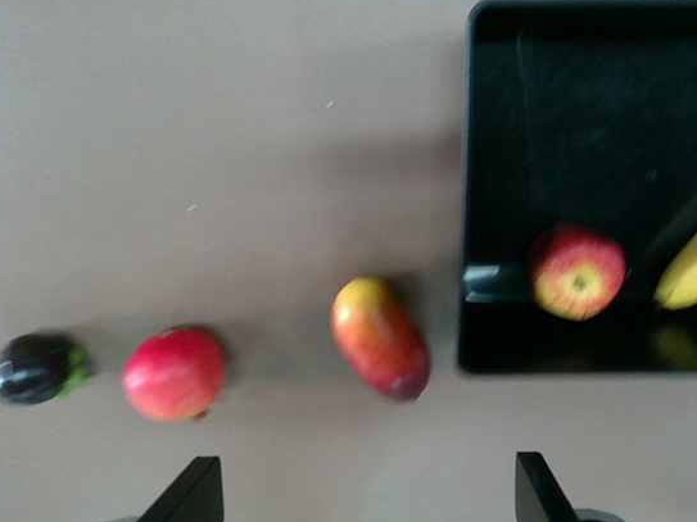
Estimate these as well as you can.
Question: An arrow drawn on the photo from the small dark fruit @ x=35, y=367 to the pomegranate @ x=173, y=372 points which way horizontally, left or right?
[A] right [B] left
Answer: [A]

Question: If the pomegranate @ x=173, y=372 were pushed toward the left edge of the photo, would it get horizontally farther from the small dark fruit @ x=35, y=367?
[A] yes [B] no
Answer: [B]

